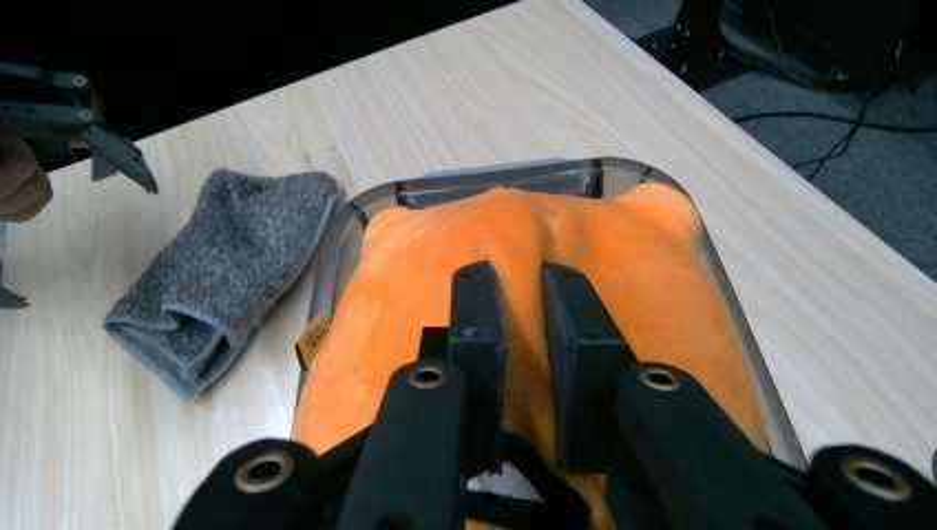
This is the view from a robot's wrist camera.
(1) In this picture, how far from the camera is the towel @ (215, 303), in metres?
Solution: 0.290 metres
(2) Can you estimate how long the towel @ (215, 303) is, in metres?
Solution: 0.172 metres
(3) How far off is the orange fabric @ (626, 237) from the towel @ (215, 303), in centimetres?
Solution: 26.4 centimetres
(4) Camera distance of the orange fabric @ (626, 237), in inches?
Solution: 4.3 inches
